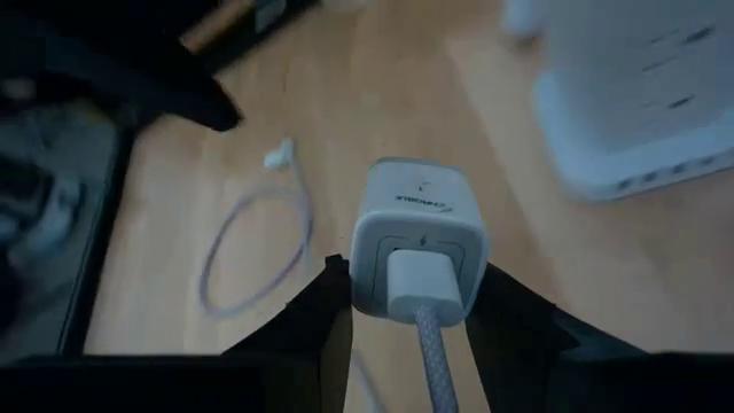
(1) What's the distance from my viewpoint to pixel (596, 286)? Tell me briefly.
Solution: That's 200 millimetres.
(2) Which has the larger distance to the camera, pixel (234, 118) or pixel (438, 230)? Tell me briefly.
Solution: I think pixel (234, 118).
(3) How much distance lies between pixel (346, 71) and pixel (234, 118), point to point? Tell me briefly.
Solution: The distance is about 301 millimetres.
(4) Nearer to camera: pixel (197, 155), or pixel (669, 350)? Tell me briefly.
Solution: The closer one is pixel (669, 350).
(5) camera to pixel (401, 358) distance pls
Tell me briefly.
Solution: It's about 236 millimetres away.
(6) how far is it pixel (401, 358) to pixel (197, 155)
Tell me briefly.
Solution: Somewhere around 380 millimetres.
